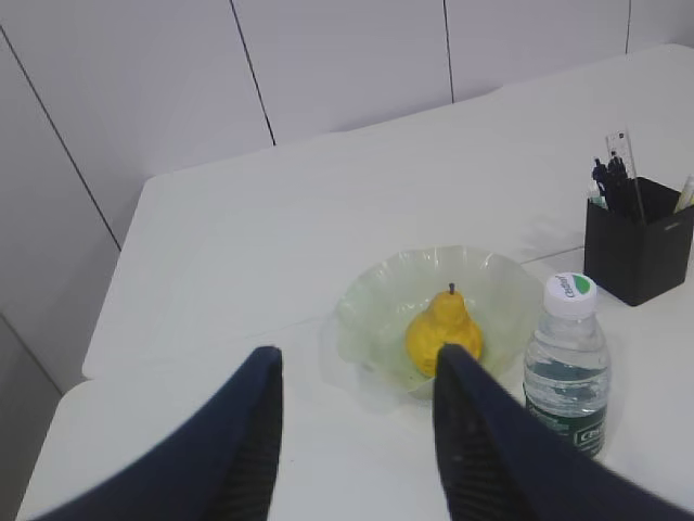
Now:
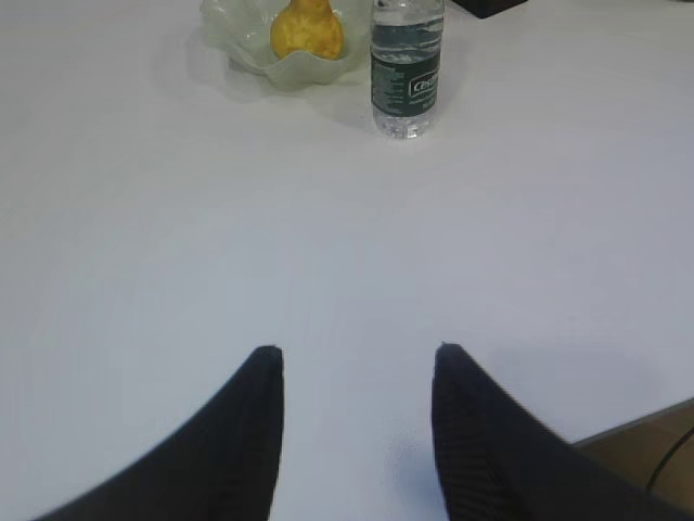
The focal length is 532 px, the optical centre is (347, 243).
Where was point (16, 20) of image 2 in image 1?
[168, 304]
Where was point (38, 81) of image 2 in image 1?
[181, 378]
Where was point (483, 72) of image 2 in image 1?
[651, 383]
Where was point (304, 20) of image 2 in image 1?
[441, 332]
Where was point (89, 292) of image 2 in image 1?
out of view
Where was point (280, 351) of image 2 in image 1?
on the gripper
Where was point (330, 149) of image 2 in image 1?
hidden
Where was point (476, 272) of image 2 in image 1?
out of view
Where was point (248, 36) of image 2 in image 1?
[381, 329]
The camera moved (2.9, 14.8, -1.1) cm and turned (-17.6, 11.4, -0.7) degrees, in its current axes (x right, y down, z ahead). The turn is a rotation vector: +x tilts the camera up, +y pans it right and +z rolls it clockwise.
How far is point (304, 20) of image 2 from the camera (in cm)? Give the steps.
Same point in image 1: (441, 332)
Lens distortion: small
With the camera's turn undone = (441, 332) rotated by (17.6, -11.4, 0.7) degrees = (333, 167)
Parallax in y = 167 − 20 = 147 px
Pixels from centre = 167 − 243 = -76 px
Depth = (focal length × move down − pixels from centre × move ahead) ÷ parallax = (532 × 14.8 − (-76) × (-1.1)) ÷ 147 = (7873.6 − 83.6) ÷ 147 = 7790 ÷ 147 = 53.0 cm
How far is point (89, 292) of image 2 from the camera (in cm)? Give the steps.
Same point in image 1: out of view, so can't triangulate
Depth ≈ 41.9 cm
